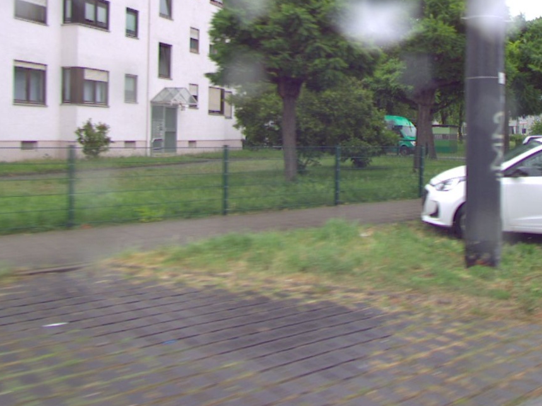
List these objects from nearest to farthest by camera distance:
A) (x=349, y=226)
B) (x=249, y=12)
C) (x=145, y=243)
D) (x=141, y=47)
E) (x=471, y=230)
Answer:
1. (x=471, y=230)
2. (x=145, y=243)
3. (x=349, y=226)
4. (x=249, y=12)
5. (x=141, y=47)

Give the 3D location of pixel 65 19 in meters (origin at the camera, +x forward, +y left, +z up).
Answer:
(23.84, 7.88, 6.77)

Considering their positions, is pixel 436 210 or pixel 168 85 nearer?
pixel 436 210

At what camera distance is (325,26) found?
39.3ft

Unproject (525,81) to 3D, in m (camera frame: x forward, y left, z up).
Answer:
(17.46, -7.32, 3.34)

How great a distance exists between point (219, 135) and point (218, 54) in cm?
2167

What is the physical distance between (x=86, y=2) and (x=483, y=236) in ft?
70.2

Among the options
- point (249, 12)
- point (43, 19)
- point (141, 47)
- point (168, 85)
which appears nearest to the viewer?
point (249, 12)

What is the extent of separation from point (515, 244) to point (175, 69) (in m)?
24.3

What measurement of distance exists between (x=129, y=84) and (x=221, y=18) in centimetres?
1662

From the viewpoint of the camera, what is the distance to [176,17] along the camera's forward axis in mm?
29553

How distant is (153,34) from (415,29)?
55.6ft

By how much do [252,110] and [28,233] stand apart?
31.0 feet

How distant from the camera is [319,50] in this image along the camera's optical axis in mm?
11563

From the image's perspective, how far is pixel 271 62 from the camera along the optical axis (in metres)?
11.6

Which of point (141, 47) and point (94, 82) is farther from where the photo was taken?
point (141, 47)

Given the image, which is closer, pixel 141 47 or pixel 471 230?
pixel 471 230

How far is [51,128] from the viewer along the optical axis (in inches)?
942

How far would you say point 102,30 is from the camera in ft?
81.7

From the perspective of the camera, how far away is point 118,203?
9848 millimetres

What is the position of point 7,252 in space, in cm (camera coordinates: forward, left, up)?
(690, 281, -50)

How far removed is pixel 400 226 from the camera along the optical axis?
902 cm

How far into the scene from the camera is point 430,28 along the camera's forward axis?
13912 mm
